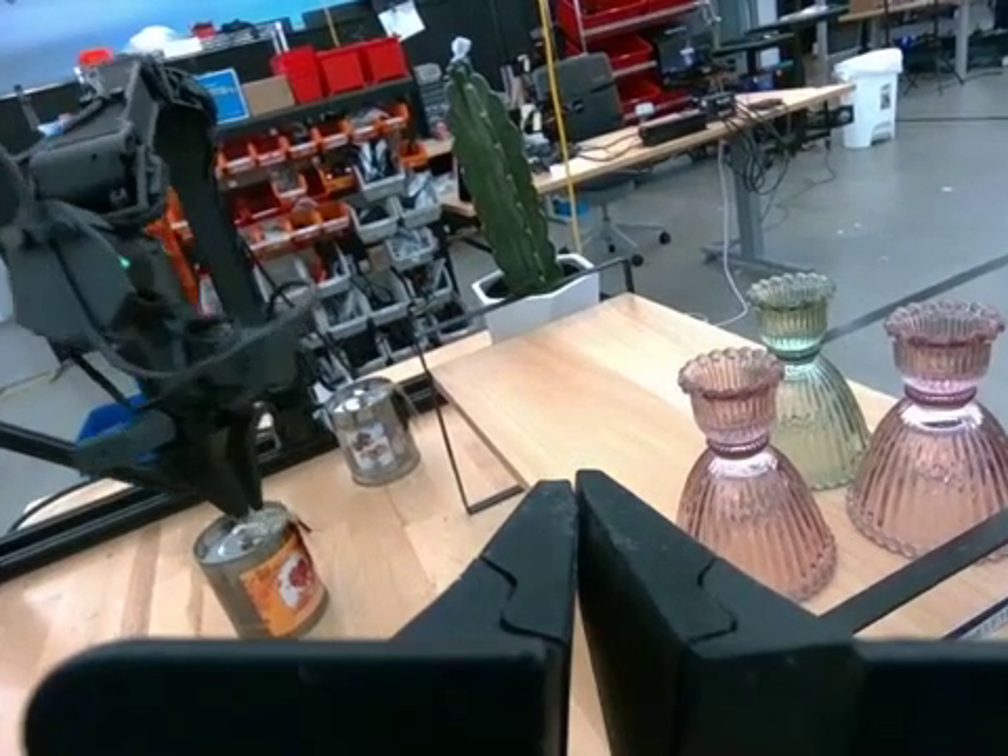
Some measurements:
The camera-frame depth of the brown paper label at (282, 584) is 51.9 cm.
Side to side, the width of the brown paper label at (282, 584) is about 4.9 cm.
